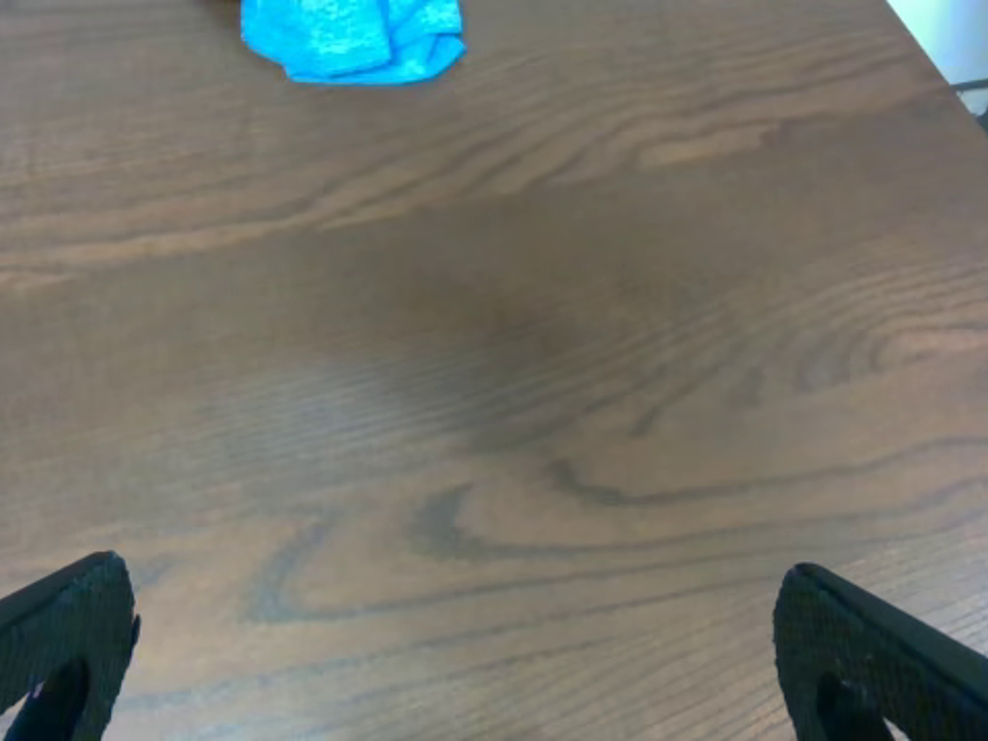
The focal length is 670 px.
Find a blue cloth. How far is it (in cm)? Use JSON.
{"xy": [342, 42], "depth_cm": 44.6}
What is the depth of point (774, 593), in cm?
35.2
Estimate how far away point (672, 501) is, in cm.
36.8
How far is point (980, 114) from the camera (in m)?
1.354
